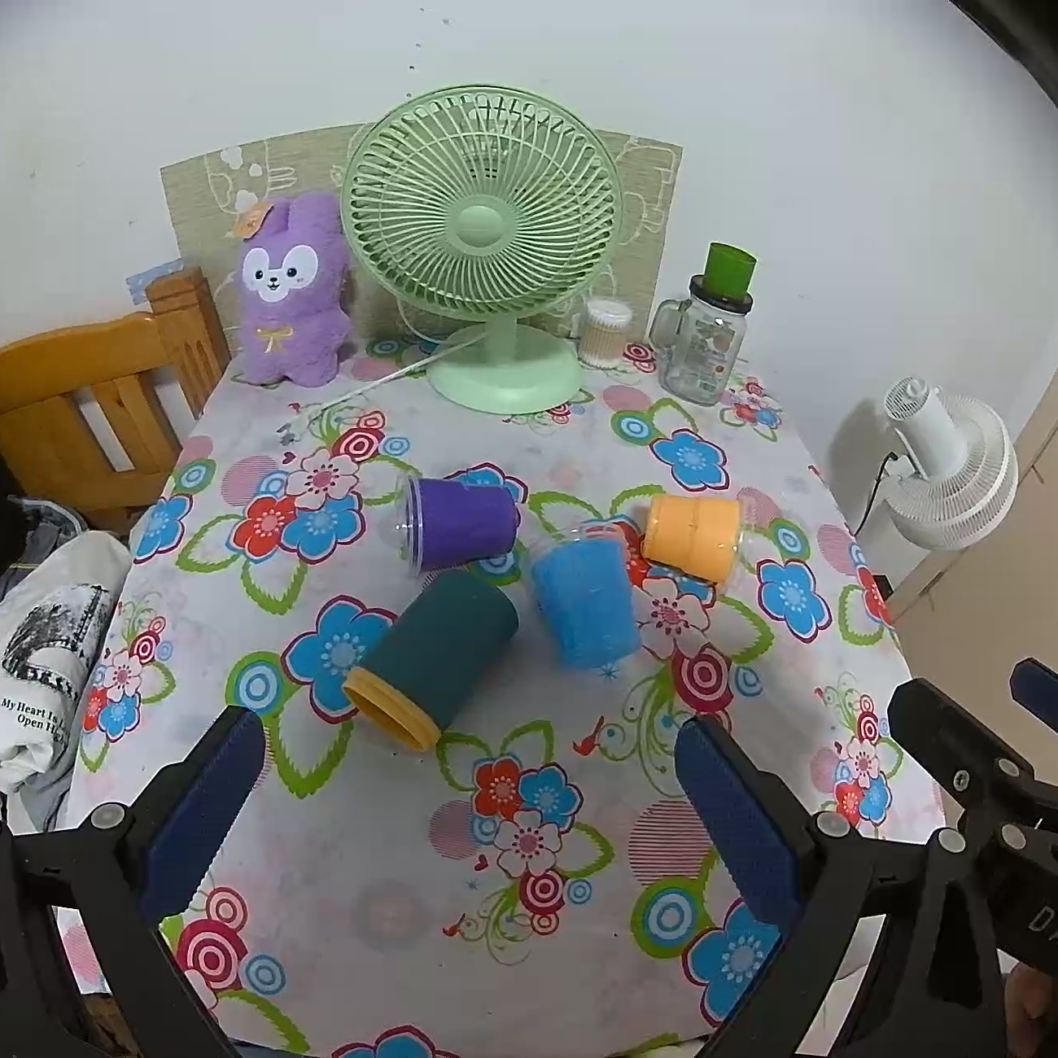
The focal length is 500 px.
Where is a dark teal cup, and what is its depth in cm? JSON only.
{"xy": [432, 655], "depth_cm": 28.5}
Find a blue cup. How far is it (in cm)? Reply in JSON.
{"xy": [584, 602], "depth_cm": 30.2}
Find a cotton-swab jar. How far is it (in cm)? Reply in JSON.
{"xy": [606, 331], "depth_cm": 51.2}
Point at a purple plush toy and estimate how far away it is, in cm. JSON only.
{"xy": [291, 294], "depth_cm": 44.7}
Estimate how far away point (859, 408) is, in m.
0.660
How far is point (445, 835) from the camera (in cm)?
27.1
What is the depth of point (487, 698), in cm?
32.4
